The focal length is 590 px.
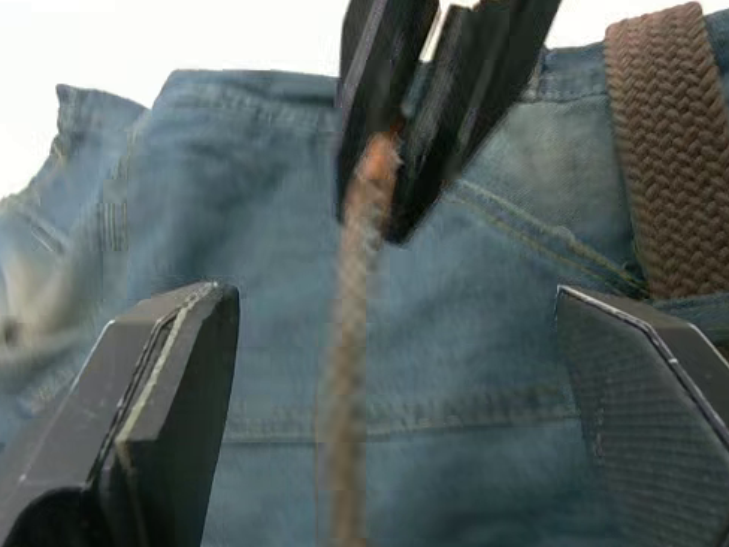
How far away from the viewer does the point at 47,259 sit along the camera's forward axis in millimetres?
275

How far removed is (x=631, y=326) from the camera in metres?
0.079

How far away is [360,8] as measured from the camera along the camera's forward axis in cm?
11.2

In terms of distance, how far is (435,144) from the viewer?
109 mm

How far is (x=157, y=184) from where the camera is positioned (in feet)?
0.784

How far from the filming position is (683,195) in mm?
173

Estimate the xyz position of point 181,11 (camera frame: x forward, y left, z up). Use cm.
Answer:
(40.5, 12.7, 18.2)

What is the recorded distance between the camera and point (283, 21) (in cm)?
35.4

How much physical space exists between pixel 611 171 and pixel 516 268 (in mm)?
46

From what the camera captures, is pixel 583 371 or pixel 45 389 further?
pixel 45 389

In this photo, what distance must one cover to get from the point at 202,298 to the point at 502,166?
0.542ft

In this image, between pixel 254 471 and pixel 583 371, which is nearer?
pixel 583 371

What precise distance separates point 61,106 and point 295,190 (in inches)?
7.69

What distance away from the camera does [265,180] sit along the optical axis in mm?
242

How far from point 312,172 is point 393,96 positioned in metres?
0.138

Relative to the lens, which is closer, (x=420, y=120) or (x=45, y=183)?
(x=420, y=120)

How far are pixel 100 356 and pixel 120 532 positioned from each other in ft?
0.067

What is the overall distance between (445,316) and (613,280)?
0.174 ft

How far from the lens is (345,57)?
0.371 feet

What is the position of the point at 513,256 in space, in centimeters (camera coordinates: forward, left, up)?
(20.1, -5.1, 0.6)

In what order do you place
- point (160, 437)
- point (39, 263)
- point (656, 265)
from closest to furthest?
point (160, 437)
point (656, 265)
point (39, 263)

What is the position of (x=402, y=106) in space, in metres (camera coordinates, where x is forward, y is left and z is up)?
(0.113, -0.007, 0.032)

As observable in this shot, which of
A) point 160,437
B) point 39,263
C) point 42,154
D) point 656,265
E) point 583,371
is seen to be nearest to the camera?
point 160,437
